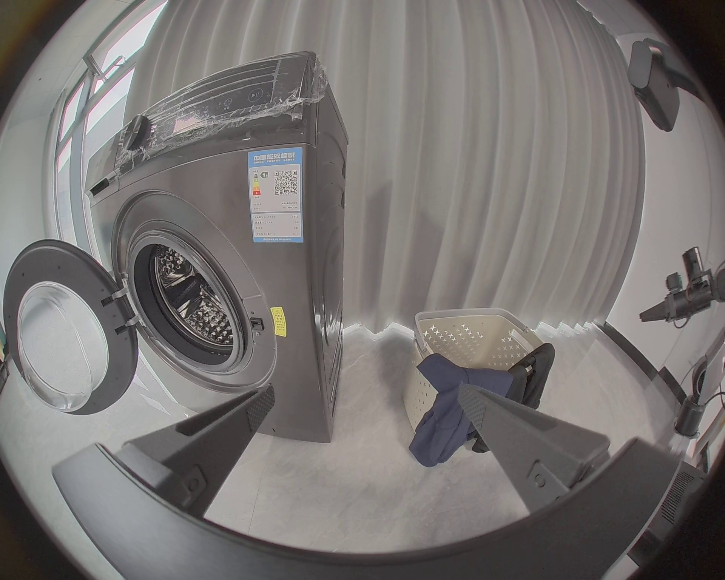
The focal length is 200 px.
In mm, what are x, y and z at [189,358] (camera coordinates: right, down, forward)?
(-408, 163, 354)

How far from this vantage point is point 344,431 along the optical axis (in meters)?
0.543

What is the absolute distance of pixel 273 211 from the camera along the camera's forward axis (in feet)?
0.675

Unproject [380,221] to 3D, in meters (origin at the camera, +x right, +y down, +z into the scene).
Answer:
(0.069, -0.267, 0.736)

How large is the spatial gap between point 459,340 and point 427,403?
27.8cm

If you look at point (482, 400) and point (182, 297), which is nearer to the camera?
point (482, 400)

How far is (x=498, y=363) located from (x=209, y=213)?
0.874 meters

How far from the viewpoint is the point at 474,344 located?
0.653 m

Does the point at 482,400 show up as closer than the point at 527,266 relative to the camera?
Yes

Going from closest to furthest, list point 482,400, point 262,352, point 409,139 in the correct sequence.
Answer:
1. point 482,400
2. point 262,352
3. point 409,139

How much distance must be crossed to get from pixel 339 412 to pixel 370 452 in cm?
17.2

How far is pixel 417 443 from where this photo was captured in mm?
411

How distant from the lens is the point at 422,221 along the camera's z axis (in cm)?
78.2

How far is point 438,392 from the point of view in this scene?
367mm

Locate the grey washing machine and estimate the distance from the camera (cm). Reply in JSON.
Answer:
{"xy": [227, 227], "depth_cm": 21.5}

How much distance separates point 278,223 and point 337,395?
65.5cm

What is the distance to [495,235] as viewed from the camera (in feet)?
2.623

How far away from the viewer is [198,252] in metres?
0.240
